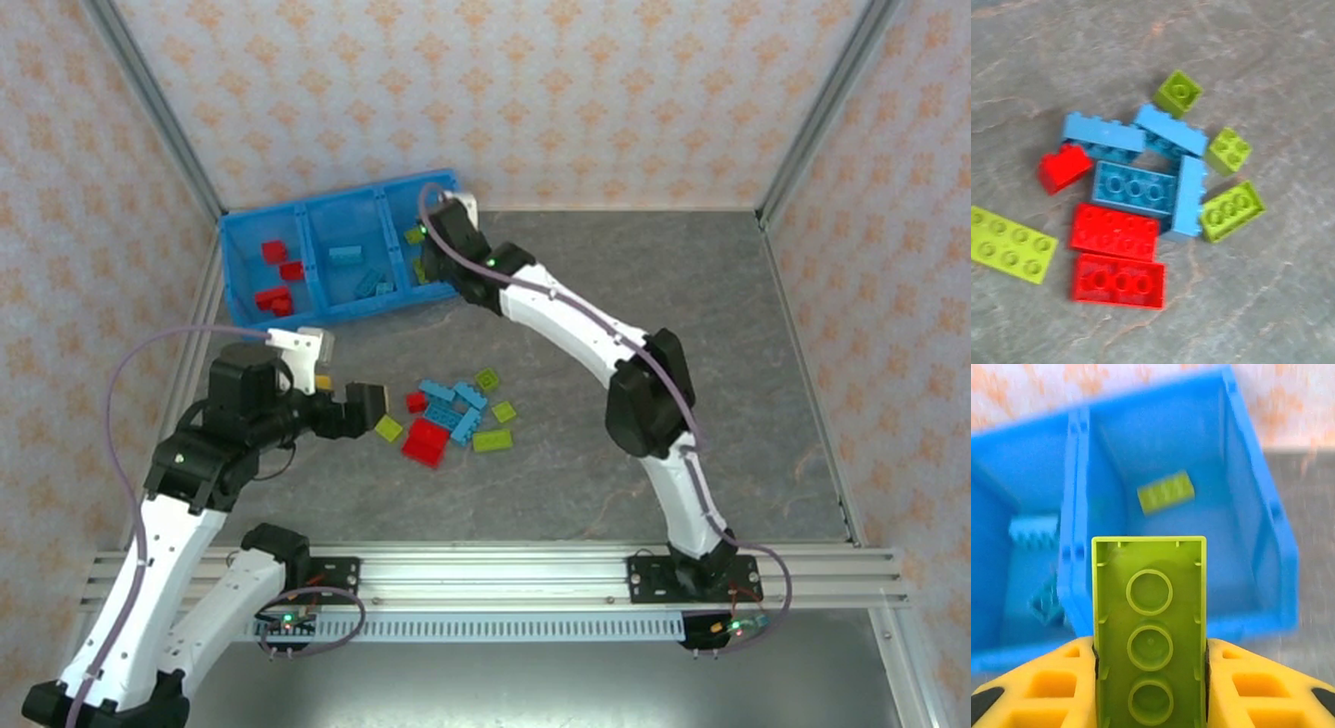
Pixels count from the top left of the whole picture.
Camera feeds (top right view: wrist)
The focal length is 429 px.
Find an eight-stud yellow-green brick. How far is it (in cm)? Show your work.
Position in the image: (1005, 241)
Opposite edges: (993, 268), (1012, 221)
Apparent size = √((1012 − 993)² + (268 − 221)²) = 51 px
Real size ≈ 3.2 cm
Depth = focal length × real size / apparent size = 429 × 3.2 / 51 = 26.9 cm
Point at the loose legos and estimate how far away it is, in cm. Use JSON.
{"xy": [1136, 188], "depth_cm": 33.7}
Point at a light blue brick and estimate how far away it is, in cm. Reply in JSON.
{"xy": [1106, 137], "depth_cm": 33.0}
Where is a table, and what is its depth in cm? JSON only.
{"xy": [1321, 0], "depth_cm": 55.5}
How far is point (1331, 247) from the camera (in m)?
0.403
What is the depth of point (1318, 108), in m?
0.472
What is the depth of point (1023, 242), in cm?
28.6
